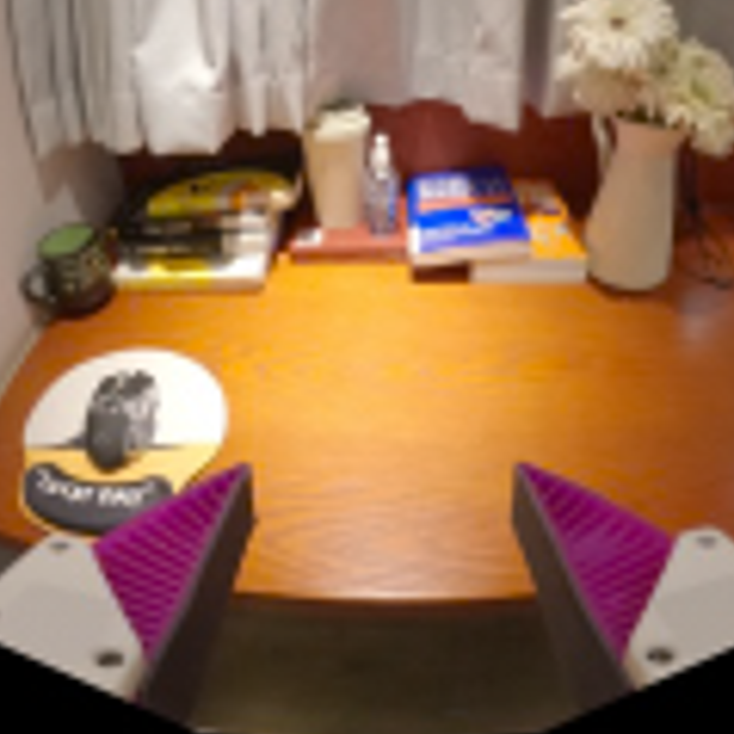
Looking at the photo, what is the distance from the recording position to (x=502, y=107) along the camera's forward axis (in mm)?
545

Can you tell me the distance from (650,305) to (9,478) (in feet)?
2.473

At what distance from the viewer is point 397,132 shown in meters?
0.729

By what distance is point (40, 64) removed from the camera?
1.642ft

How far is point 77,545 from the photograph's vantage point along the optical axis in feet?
0.340

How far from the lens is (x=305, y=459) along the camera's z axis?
1.581ft

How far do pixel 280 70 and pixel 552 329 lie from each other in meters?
0.419

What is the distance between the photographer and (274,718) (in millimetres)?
920

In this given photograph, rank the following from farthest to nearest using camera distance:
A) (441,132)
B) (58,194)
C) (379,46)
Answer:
(441,132) > (58,194) > (379,46)

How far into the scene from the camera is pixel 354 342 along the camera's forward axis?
59.0cm

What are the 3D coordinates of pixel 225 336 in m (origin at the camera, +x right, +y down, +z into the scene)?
(-0.163, -0.032, 0.607)

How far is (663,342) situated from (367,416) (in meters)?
0.347

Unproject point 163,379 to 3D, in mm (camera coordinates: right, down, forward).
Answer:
(-219, 19, 558)

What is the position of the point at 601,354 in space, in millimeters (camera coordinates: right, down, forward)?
(254, -6, 551)

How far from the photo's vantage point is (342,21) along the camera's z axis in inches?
20.41

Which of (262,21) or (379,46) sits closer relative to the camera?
(262,21)

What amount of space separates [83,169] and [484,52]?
0.588 m

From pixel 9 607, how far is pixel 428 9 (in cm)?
73.7

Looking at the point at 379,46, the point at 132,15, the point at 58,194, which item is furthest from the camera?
the point at 58,194

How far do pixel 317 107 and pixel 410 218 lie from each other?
7.55 inches

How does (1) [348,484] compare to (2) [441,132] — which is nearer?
(1) [348,484]

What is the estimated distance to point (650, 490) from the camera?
425 mm

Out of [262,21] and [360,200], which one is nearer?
[262,21]
